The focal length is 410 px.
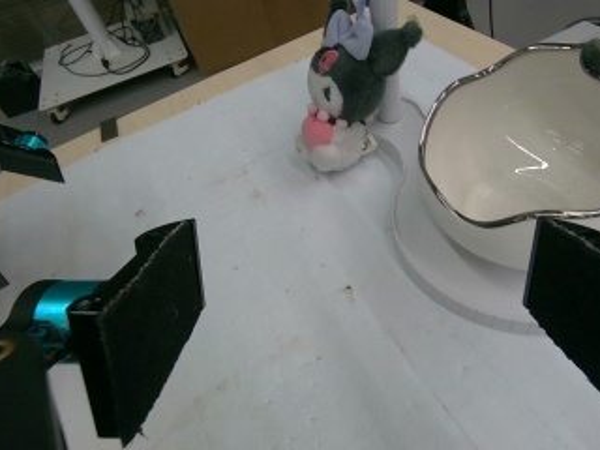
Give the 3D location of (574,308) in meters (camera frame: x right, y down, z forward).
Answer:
(0.057, 0.017, 0.081)

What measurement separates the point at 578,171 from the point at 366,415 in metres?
0.20

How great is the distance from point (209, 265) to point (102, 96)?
1851 millimetres

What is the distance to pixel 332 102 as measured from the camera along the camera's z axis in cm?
30.3

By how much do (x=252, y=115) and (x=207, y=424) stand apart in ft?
1.00

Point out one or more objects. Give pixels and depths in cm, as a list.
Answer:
- bowl (552, 160): 25.8 cm
- plush toy (345, 79): 29.1 cm

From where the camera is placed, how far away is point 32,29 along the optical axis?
2.15m

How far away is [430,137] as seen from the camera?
0.26 meters

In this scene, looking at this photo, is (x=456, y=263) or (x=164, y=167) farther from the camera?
(x=164, y=167)

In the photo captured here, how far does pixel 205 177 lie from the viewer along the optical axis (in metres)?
0.39

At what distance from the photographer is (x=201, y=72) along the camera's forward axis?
1.79 m

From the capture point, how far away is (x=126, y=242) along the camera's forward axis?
35.5cm

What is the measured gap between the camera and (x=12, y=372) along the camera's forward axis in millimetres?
55

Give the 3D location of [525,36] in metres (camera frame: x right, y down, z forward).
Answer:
(0.871, -0.727, 1.517)

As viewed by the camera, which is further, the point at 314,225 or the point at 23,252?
the point at 23,252

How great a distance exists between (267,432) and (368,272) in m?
0.12

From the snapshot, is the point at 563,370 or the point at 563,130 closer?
the point at 563,370

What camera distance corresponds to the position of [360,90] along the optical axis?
0.29 metres
